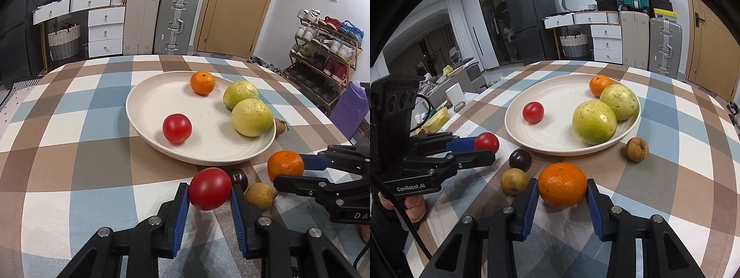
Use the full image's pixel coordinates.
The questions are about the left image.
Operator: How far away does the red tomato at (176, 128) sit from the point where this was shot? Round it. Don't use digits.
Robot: sixteen centimetres
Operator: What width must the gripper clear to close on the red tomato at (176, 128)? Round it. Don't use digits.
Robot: three centimetres
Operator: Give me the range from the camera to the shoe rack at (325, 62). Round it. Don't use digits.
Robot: one hundred fourteen centimetres
